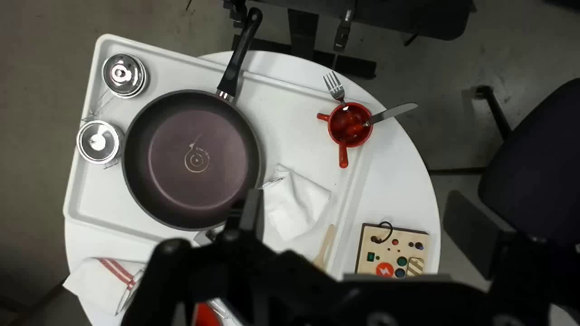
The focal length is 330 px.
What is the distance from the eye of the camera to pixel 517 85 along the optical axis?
4.694ft

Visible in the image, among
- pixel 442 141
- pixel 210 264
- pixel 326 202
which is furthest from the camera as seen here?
pixel 442 141

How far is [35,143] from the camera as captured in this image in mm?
1601

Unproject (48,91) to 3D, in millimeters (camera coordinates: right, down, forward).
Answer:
(-1131, -337, 1564)

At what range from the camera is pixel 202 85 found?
2.520 ft

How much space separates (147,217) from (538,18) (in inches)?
66.44

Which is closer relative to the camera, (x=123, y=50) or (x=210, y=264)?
(x=210, y=264)

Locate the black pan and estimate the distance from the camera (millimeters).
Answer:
(196,159), 791 millimeters

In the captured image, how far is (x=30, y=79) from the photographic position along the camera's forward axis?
156.3cm

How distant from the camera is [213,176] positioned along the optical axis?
2.603 feet

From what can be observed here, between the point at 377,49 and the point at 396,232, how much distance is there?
0.973 meters

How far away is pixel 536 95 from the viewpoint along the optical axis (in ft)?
4.698

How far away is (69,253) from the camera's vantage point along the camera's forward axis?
2.749 feet

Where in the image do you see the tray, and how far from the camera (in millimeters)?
[285,122], 766 millimeters

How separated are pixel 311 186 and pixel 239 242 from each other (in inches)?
25.20

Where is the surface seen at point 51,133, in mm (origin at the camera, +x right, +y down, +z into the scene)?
(-1134, -141, 1589)

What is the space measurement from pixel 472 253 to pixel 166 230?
30.91 inches

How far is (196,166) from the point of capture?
0.793 meters

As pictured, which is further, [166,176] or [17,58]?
[17,58]

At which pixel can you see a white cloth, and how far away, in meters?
[294, 203], 0.719 meters
